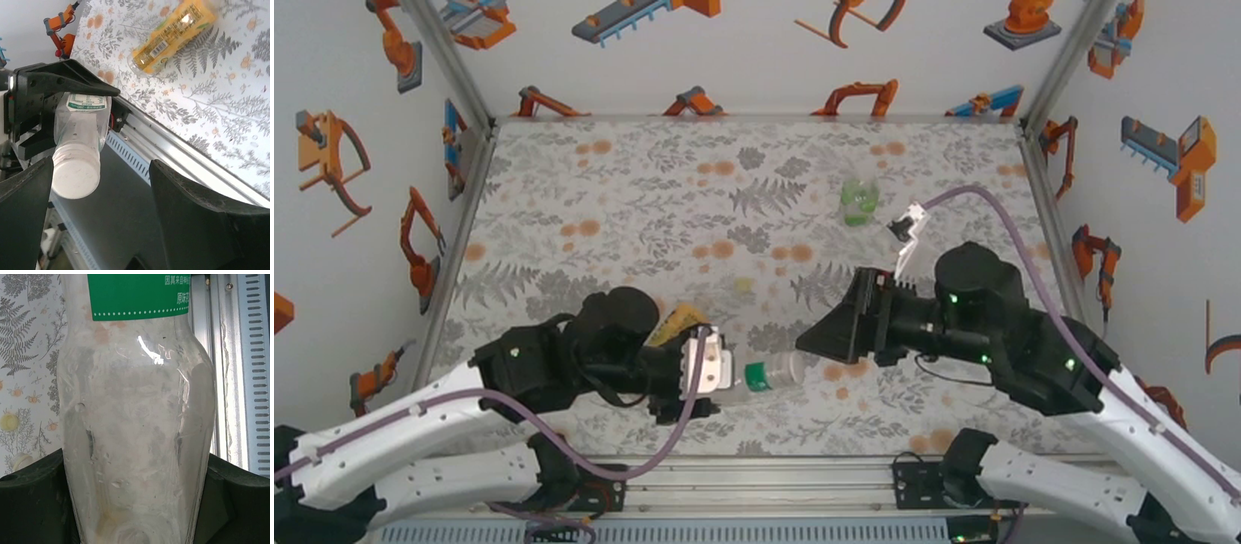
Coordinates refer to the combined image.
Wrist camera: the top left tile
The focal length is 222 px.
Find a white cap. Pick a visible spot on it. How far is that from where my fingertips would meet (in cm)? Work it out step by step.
Where the fingertips would meet: at (100, 162), depth ~ 14.9 cm
White cap: at (75, 177), depth ~ 16.6 cm
Forward = object depth - fingertip depth = 16.6 - 14.9 = 1.7 cm
Right of the fingertips ~ -1.9 cm
Down from the fingertips ~ 1.3 cm
Distance = sqrt(forward**2 + right**2 + down**2) = sqrt(1.7**2 + (-1.9)**2 + 1.3**2) = 2.9 cm
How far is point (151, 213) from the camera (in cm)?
49.7
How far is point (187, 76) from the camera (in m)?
0.429
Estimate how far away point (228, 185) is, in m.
0.373
